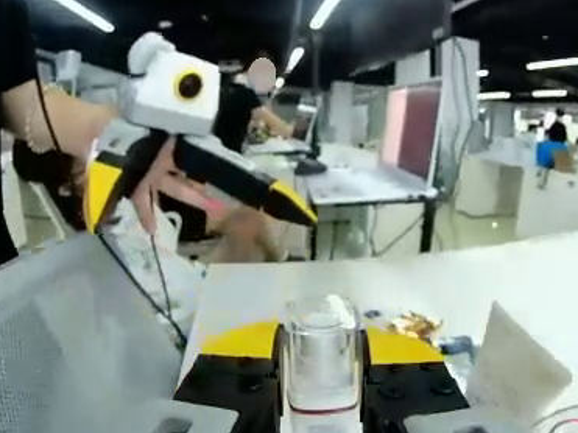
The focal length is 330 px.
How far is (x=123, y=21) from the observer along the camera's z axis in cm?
414.5

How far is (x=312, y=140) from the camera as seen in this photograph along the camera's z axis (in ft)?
5.027

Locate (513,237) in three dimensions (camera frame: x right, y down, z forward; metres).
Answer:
(2.229, 0.281, 2.759)

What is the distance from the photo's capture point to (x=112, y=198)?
171 mm

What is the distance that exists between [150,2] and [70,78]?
207.8 cm

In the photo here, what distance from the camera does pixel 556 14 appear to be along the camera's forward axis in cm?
248.4

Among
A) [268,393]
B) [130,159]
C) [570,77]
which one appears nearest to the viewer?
[268,393]

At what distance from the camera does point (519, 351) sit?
10.1 centimetres

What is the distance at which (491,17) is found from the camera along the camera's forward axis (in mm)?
3211

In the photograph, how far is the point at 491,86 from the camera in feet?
15.168

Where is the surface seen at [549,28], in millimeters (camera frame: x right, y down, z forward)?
(3564, -2503, 2914)

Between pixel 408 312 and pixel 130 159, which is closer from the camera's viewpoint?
pixel 130 159

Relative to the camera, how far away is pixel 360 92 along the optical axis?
17.614 ft

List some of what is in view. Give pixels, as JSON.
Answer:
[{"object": "clear cap", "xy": [321, 351]}]

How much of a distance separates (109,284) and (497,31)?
17.591ft

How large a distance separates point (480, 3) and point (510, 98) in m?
2.316

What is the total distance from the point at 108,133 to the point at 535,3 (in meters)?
4.462

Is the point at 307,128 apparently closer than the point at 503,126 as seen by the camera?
Yes
